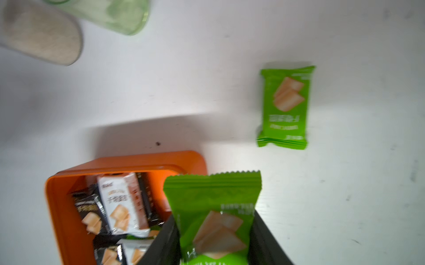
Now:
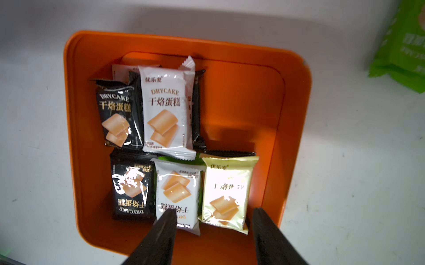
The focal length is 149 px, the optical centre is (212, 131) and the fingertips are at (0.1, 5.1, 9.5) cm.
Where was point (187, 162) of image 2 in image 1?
[144, 238]
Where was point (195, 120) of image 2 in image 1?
[146, 204]
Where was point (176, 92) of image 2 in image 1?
[123, 191]
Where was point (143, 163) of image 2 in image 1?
[115, 244]
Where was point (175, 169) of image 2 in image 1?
[136, 246]
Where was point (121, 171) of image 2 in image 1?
[101, 253]
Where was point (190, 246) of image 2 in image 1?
out of view
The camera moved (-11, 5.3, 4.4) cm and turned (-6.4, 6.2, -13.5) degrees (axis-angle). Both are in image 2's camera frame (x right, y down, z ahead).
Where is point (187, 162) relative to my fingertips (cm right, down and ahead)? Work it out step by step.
Match in image 1: (144, 238)
Lens distortion: small
Corrected for the turn = (144, 238) rotated by (6.4, -6.2, 13.5) degrees = (107, 200)
Disparity in x = 107 − 187 = -80 px
Pixels from centre = 107 − 212 = -105 px
Depth = (focal length × move right − pixels from centre × move ahead) ÷ disparity = (149 × (-11) − (-105) × 4.4) ÷ (-80) = (-1639 − (-462)) ÷ (-80) = -1177 ÷ (-80) = 14.7 cm
Right of the camera ≈ -2.5 cm
Down from the camera ≈ 2.9 cm
From the fingertips = (right, down, depth) − fingertips = (-2.5, 2.9, 14.7) − (0.1, 5.1, 9.5) = (-2.6, -2.2, 5.2) cm
Between the fingers? no
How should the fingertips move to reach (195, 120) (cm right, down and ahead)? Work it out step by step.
Match in image 1: (146, 204)
Lens distortion: small
Corrected for the turn = (146, 204) rotated by (6.4, -6.2, 13.5) degrees = (115, 169)
Disparity in x = 115 − 195 = -80 px
Pixels from centre = 115 − 212 = -97 px
Depth = (focal length × move right − pixels from centre × move ahead) ÷ disparity = (149 × (-11) − (-97) × 4.4) ÷ (-80) = (-1639 − (-426.8)) ÷ (-80) = -1212.2 ÷ (-80) = 15.2 cm
Right of the camera = (x − centre x) × depth ÷ focal length = (195 − 212) × 15.2 ÷ 149 = -1.7 cm
Down from the camera = (y − centre y) × depth ÷ focal length = (120 − 131) × 15.2 ÷ 149 = -1.1 cm
From the fingertips = (right, down, depth) − fingertips = (-1.7, -1.1, 15.2) − (0.1, 5.1, 9.5) = (-1.8, -6.2, 5.7) cm
Between the fingers? no
